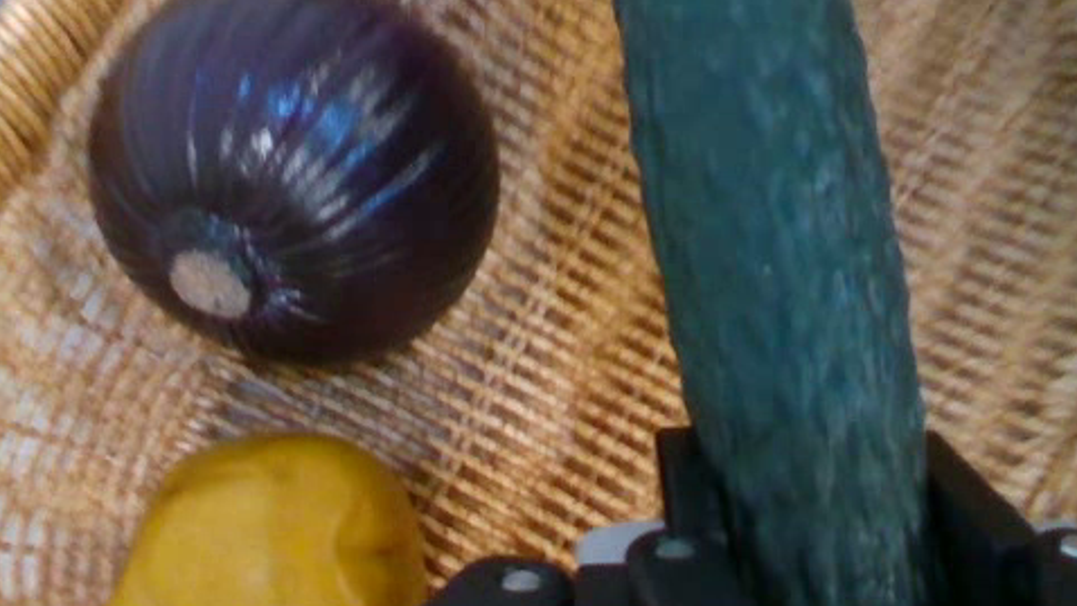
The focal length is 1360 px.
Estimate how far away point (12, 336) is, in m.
0.29
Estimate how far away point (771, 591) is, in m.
0.15
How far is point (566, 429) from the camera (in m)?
0.30
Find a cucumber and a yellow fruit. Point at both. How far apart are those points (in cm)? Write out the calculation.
Cucumber: at (753, 122), depth ≈ 15.5 cm
Yellow fruit: at (273, 566), depth ≈ 24.9 cm
Offset across the image ≈ 10.2 cm
Depth offset = 24.9 − 15.5 = 9.4 cm
Distance = √(offset across the image² + depth offset²) = √(10.2² + 9.4²) = 13.9 cm
